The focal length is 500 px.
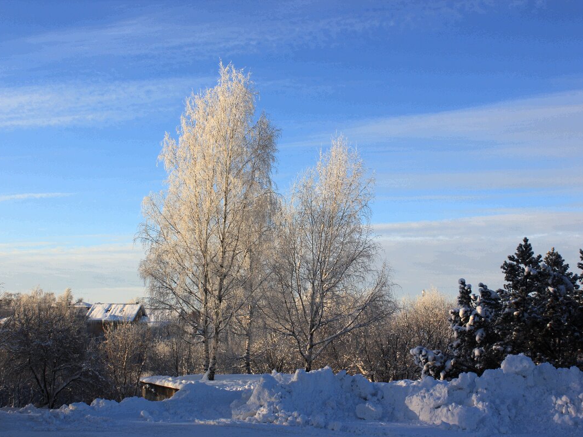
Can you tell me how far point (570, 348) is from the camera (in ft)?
54.5

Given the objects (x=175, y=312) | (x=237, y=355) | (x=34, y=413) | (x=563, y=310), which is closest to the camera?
(x=34, y=413)

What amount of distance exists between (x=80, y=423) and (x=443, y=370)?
444 inches

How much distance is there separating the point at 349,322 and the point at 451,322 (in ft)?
19.5

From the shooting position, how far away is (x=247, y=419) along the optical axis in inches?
519

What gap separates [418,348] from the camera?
57.2ft

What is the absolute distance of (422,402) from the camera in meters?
12.9

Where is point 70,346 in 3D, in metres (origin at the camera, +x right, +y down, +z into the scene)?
(-12.90, 7.45, 29.22)

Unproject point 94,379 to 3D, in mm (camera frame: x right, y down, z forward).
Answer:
(-11791, 9616, 29895)

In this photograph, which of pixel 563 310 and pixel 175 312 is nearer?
pixel 563 310

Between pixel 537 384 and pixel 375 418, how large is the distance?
430cm

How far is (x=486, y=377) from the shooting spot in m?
13.1

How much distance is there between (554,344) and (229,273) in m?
12.3

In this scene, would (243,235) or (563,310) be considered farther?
(243,235)

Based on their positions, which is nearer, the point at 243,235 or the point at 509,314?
the point at 509,314

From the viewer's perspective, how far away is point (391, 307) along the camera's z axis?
23.1 m

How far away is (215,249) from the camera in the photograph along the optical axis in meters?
21.1

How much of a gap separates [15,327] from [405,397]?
2311 cm

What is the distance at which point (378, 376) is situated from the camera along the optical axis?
106 feet

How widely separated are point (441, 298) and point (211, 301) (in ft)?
160

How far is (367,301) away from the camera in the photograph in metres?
22.8

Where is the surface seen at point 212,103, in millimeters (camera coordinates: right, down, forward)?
(-3497, -5075, 22092)

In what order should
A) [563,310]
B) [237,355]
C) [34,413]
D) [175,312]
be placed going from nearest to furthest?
[34,413]
[563,310]
[175,312]
[237,355]
